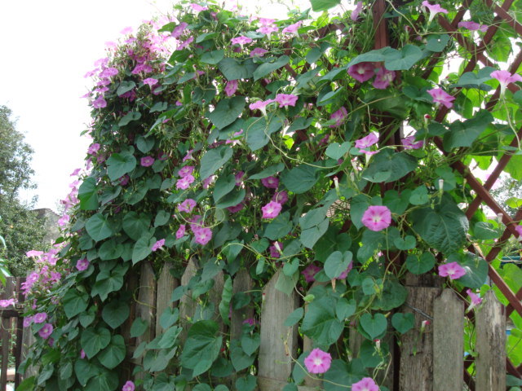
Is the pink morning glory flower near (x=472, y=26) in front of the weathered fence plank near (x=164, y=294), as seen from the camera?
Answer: Yes.
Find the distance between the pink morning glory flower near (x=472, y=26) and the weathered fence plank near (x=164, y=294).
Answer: The distance is about 1.12 meters.
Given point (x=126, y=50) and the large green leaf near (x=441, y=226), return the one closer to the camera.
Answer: The large green leaf near (x=441, y=226) sits closer.
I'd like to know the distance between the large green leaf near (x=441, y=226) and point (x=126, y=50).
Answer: Roughly 1.27 meters.
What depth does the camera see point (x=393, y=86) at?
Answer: 1.43 meters from the camera.
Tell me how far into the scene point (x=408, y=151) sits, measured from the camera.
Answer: 1.42 meters.
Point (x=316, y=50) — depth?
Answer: I'd estimate 1.56 meters.
